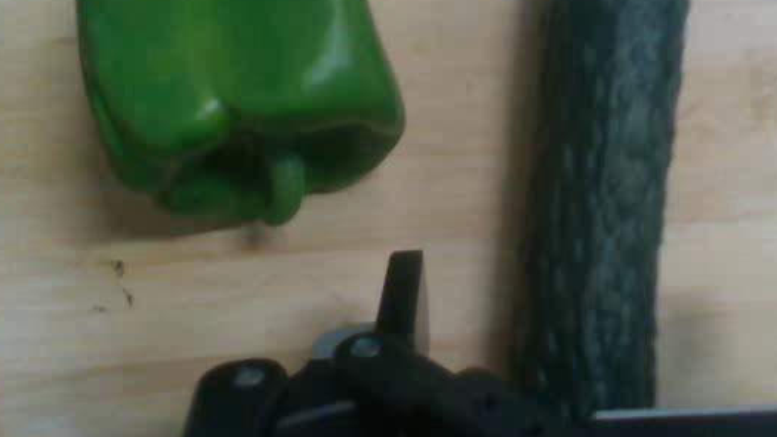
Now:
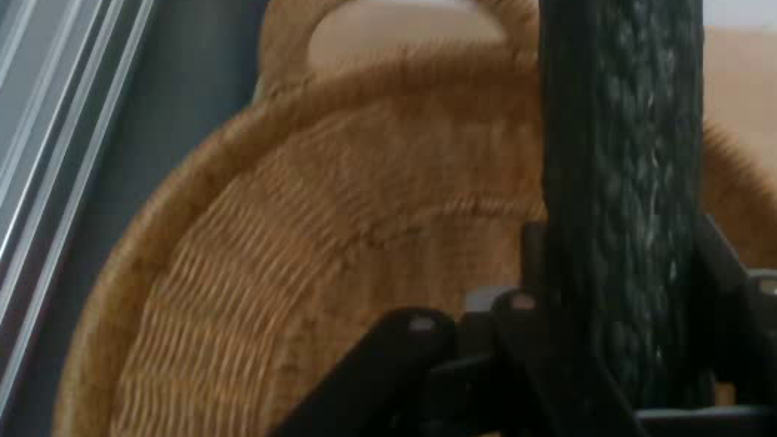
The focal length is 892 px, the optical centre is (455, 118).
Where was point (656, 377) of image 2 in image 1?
moved
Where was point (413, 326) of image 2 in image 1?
on the gripper
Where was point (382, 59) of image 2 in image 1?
out of view
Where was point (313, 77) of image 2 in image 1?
out of view
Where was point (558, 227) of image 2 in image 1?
moved
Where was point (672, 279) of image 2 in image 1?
moved
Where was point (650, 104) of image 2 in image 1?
moved
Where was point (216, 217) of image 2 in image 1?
out of view
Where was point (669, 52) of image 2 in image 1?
moved
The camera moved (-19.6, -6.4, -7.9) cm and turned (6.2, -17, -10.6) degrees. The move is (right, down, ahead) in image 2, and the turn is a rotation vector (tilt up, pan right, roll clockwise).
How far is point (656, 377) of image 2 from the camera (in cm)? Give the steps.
Same point in image 1: it moved, so can't triangulate
Depth ≈ 14.9 cm
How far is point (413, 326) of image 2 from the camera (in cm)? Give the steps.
Same point in image 1: it moves with the camera, so can't triangulate
Depth ≈ 13.1 cm
